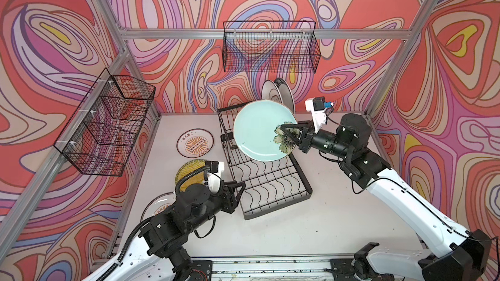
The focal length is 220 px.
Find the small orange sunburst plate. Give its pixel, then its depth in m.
(193, 143), 1.098 m
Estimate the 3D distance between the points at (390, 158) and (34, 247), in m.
1.354
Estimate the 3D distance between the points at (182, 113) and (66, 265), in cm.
80.7
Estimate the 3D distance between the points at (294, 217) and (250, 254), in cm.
21.6
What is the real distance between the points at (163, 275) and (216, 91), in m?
0.827
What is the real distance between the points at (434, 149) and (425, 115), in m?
0.134
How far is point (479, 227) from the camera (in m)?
0.657
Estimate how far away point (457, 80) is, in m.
0.720
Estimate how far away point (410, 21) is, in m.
0.884
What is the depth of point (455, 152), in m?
0.729
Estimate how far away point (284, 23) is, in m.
0.912
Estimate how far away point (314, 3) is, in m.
0.856
